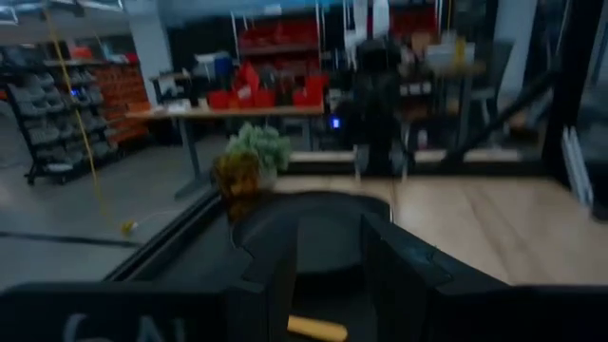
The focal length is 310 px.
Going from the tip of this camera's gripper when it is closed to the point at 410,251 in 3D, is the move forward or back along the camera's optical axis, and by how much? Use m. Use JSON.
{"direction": "back", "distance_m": 0.036}

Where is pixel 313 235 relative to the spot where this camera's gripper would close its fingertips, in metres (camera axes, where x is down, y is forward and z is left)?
(0.080, 0.385, -0.003)

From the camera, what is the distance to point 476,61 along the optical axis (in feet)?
6.51

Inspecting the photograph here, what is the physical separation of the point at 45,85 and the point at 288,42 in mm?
2702

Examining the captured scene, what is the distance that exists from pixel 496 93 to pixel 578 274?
1.99m

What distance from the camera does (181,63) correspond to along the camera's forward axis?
13.934ft

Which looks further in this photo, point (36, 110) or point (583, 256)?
point (36, 110)

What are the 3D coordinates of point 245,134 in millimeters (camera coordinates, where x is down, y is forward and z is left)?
(-89, 699, 137)

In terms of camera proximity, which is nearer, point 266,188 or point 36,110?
point 266,188

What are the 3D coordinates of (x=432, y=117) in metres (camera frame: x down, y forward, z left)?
(-0.446, 2.425, -1.002)

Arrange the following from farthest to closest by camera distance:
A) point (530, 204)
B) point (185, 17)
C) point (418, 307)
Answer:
point (185, 17), point (530, 204), point (418, 307)

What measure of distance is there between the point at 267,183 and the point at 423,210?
0.33m

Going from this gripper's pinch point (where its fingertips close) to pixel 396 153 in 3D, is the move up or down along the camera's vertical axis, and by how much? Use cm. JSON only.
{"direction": "up", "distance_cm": 6.6}

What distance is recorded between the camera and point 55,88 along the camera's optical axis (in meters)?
3.40

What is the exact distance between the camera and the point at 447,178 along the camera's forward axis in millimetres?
662

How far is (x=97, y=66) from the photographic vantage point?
12.383 ft

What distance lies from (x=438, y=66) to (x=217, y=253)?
6.535 feet

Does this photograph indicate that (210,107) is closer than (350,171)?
No

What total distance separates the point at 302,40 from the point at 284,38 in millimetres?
211

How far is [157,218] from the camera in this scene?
2.45 metres

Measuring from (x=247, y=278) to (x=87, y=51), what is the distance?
4765 mm

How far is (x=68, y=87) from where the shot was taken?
137.42 inches

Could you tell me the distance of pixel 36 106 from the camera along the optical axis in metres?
3.27

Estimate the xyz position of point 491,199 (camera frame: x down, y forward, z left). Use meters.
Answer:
(0.047, 0.560, -0.341)

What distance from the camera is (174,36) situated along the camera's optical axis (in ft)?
13.65

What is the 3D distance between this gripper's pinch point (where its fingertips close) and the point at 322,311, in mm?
277

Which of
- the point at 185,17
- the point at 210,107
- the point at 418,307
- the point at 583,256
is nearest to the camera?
the point at 418,307
